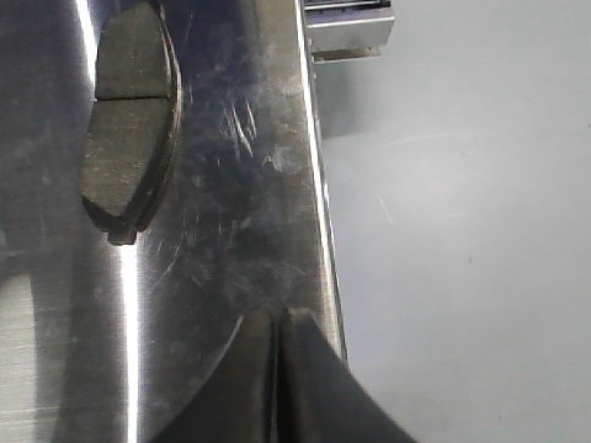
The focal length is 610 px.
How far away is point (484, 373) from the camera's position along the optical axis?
964 millimetres

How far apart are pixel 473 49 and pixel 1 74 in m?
0.985

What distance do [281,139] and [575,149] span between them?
0.950m

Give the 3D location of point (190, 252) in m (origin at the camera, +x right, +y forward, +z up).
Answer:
(-0.043, 0.246, -0.013)

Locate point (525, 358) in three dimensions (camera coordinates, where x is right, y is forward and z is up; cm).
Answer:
(35.6, 97.1, -21.3)

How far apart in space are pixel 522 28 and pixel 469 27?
3.72 inches

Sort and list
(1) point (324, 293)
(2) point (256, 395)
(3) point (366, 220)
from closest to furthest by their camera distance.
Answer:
(2) point (256, 395) → (1) point (324, 293) → (3) point (366, 220)

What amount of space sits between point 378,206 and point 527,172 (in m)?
0.260

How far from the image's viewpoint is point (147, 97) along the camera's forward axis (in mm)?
257

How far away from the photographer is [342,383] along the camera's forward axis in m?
0.085

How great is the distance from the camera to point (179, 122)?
0.857 feet

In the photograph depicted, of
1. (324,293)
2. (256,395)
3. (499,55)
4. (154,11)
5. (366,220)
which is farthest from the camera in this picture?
(499,55)

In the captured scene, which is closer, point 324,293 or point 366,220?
point 324,293

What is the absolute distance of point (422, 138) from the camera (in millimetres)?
1067

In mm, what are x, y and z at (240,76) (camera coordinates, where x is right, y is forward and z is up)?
(-24, 266, 64)

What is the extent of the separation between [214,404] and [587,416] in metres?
1.024

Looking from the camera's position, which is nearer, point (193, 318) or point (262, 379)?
point (262, 379)

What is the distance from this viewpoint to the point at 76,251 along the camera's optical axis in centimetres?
25.1

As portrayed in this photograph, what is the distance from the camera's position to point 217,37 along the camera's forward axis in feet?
0.897

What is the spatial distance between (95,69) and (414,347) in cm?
80.1

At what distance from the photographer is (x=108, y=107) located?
0.839ft

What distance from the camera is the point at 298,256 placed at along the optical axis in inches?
9.49
